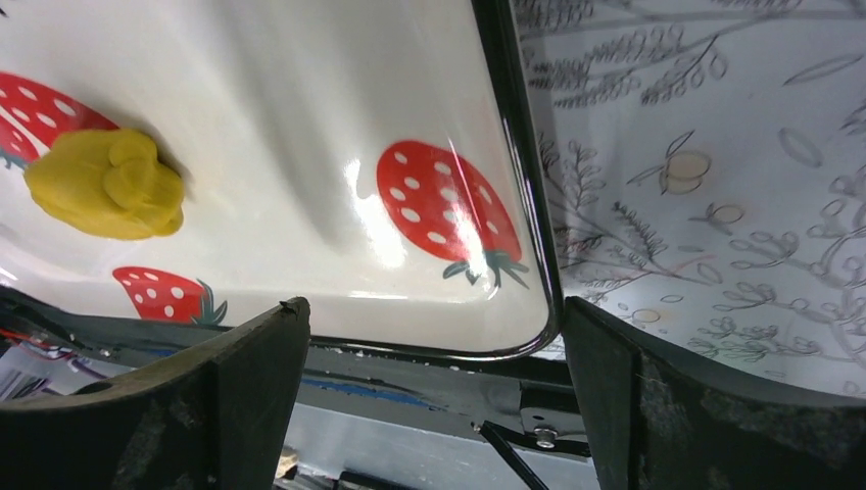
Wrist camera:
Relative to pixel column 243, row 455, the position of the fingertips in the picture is higher.
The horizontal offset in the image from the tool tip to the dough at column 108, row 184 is 3.8 in left.
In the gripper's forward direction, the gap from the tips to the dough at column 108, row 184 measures 0.7 in.
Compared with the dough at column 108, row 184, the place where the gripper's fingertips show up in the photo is lower.
